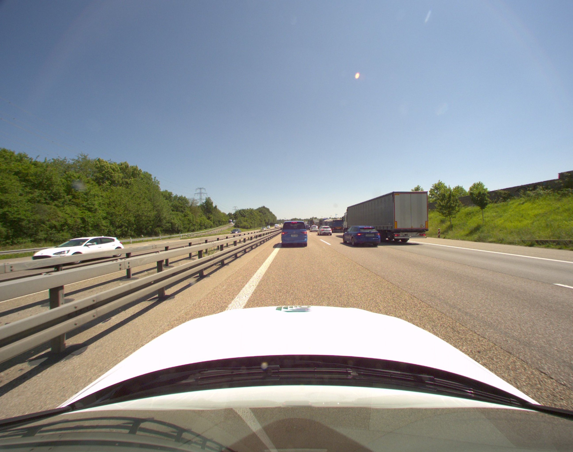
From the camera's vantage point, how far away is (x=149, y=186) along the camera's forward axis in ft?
178

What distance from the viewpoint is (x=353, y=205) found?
2646cm

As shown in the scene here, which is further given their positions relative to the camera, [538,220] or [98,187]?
[98,187]

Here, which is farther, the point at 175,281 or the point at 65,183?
the point at 65,183

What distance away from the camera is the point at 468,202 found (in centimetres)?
3262

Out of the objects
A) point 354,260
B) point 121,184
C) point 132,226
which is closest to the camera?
point 354,260

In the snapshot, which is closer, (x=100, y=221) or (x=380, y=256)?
(x=380, y=256)

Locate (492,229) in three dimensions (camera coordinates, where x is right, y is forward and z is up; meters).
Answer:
(20.02, 21.23, -0.47)

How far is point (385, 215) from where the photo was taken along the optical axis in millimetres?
17522

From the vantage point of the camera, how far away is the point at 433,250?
12.5 meters

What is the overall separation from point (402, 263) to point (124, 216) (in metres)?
50.9

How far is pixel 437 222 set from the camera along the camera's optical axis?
32.6 metres

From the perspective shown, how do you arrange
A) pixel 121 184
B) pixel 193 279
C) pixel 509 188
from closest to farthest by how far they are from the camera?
pixel 193 279, pixel 509 188, pixel 121 184

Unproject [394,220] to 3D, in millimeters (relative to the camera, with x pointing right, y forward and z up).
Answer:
(7725, 15859, 294)

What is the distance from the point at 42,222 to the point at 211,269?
117ft

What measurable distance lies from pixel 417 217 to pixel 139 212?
5268 centimetres

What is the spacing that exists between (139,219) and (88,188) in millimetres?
11357

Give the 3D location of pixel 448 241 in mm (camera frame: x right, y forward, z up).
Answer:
(14004, 19052, -1455)

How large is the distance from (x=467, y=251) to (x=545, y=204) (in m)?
16.3

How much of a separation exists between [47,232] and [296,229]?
35261mm

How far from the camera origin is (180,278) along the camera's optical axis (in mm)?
4779

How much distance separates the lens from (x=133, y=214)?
4456cm

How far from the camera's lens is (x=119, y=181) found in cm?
4968
